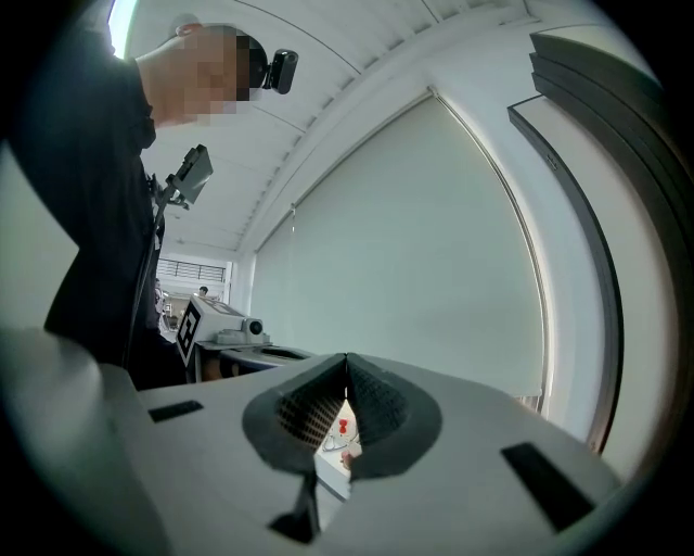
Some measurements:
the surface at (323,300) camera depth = 121.0 centimetres
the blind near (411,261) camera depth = 75.4 centimetres
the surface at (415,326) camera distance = 70.3 centimetres
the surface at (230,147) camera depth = 117.8 centimetres
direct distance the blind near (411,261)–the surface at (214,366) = 78.5 centimetres
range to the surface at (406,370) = 7.7 centimetres
